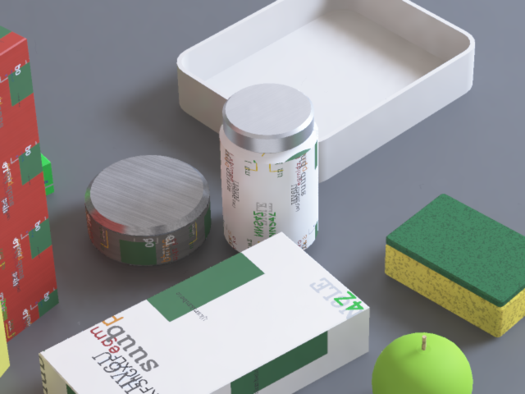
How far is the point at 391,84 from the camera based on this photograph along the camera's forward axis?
141.3cm

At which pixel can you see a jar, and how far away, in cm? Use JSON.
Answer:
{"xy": [269, 166], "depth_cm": 120.6}

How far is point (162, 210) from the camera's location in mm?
1254

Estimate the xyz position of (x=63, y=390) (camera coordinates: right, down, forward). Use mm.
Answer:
(-121, 117, 1135)

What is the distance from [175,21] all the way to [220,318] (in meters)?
0.389

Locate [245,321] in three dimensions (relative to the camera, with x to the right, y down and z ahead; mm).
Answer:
(-10, 77, 1163)

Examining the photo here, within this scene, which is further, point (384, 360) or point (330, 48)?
point (330, 48)

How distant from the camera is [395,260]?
1235 mm

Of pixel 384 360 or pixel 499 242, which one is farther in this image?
pixel 499 242

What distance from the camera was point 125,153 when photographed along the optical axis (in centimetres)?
135.9

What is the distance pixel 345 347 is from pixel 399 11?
0.364m

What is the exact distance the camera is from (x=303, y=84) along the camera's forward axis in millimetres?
1414

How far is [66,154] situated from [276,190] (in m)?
0.208

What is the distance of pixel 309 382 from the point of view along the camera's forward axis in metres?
1.174

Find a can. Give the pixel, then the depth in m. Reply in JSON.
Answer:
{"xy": [148, 210], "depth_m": 1.254}

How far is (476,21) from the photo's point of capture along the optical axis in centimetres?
147.9

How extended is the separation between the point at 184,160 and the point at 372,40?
20.0 centimetres

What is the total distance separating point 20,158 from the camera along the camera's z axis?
114.3 centimetres

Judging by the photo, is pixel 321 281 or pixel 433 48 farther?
pixel 433 48
